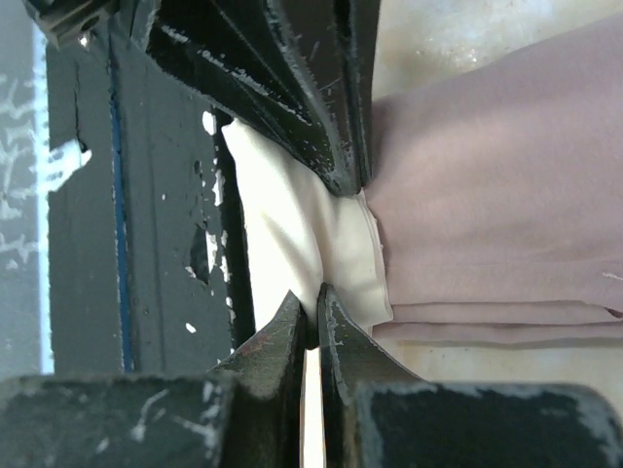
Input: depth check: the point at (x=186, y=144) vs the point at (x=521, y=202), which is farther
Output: I'd go with the point at (x=186, y=144).
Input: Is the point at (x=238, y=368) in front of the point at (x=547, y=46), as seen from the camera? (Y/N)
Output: Y.
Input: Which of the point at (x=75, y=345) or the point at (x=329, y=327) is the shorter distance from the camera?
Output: The point at (x=329, y=327), I think.
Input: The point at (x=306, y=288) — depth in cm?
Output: Roughly 13.1 centimeters from the viewpoint.
